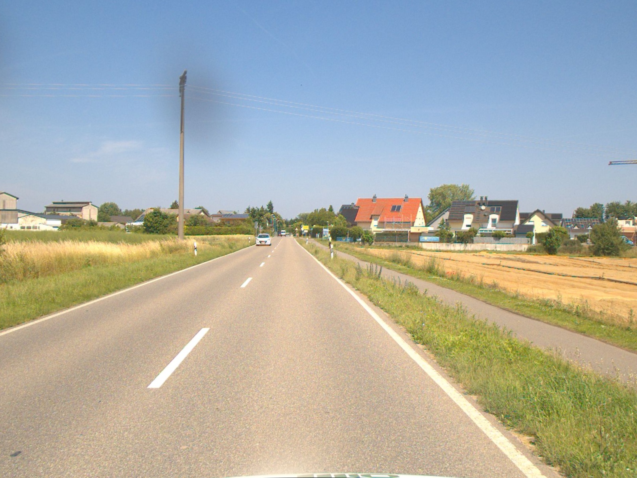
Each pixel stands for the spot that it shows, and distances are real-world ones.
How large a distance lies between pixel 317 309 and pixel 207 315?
7.77 feet

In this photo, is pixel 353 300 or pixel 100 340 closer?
pixel 100 340

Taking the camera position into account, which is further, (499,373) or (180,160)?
(180,160)

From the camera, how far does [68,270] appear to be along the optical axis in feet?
77.3

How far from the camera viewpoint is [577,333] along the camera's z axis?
46.7 feet

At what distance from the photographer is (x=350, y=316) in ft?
41.0

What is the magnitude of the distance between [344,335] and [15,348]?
4698 millimetres

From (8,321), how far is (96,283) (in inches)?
302

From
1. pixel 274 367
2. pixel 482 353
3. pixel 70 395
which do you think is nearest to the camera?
pixel 70 395

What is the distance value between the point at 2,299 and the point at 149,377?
368 inches

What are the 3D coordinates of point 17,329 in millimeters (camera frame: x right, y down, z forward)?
(-4885, 1396, 10412)

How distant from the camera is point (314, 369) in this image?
293 inches

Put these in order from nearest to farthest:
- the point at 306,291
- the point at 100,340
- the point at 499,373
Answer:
the point at 499,373 → the point at 100,340 → the point at 306,291

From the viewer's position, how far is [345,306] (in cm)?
1418

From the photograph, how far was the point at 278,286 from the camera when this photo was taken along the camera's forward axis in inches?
726

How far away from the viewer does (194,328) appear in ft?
34.5

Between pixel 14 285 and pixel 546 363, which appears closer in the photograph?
pixel 546 363

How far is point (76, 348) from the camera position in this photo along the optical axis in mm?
8572

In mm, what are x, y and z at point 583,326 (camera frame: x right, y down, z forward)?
(6139, 1932, 14947)

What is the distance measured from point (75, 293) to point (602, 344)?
11.5 metres

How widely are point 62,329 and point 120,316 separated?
1.62 metres

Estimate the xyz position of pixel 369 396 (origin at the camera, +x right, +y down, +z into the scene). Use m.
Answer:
(0.49, 1.45, 6.23)

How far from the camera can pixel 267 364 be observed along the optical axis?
7695mm
